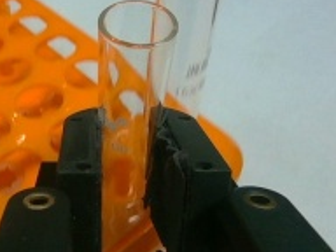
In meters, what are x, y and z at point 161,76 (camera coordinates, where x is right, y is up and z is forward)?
(-0.001, 0.009, 0.073)

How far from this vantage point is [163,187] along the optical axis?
84 millimetres

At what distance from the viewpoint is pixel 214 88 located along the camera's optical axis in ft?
0.721

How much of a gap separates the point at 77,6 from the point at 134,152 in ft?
0.709

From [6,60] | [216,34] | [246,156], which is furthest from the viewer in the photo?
[216,34]

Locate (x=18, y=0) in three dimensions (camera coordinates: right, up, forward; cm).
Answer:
(-7.5, 6.3, 18.1)

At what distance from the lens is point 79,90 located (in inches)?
5.56

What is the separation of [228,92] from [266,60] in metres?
0.039

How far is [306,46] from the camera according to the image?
0.830 ft

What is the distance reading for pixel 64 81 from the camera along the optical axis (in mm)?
143

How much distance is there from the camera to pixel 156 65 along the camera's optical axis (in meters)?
0.070

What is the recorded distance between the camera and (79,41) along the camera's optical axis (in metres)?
0.161

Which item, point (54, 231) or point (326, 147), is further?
point (326, 147)

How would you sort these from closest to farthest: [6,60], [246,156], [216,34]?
[6,60], [246,156], [216,34]

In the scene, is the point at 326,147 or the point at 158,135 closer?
the point at 158,135

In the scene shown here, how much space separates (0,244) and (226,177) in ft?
0.142

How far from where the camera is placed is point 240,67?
0.234 meters

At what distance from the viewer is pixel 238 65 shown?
235 millimetres

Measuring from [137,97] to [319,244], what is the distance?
0.039m

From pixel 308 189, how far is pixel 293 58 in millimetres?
94

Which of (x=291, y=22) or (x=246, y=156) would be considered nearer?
(x=246, y=156)

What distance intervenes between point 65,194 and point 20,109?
0.246 feet

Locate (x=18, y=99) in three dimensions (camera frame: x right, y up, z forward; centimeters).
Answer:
(-5.6, 1.0, 13.6)
